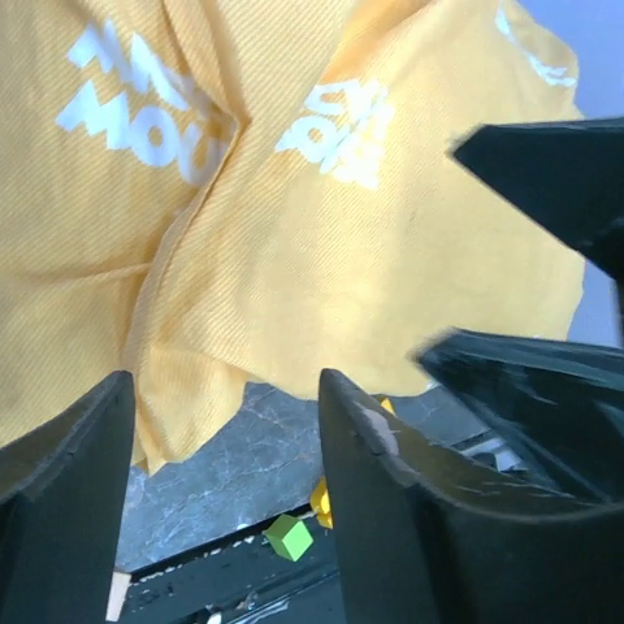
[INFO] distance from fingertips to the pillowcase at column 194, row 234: 4.4 inches.
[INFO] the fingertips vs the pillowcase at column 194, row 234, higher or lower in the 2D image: Lower.
